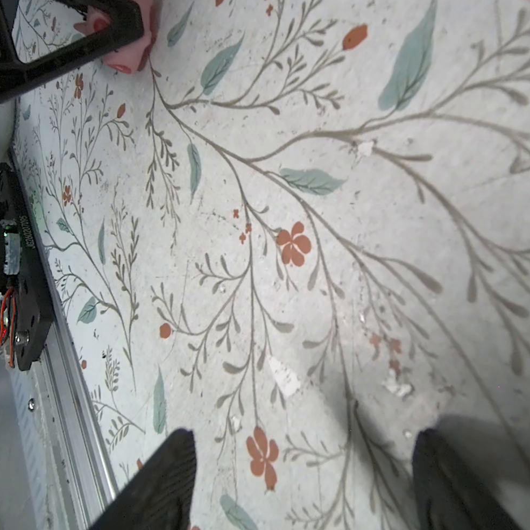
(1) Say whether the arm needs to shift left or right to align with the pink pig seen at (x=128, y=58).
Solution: Left.
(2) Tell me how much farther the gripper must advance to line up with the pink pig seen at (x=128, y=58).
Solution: 15.8 centimeters.
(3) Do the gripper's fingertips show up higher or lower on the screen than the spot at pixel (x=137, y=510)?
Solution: Higher.
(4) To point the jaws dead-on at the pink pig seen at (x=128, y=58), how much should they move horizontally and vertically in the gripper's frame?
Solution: Left by 9.4 centimeters / up by 8.2 centimeters.
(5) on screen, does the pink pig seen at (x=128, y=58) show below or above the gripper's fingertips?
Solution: Above.
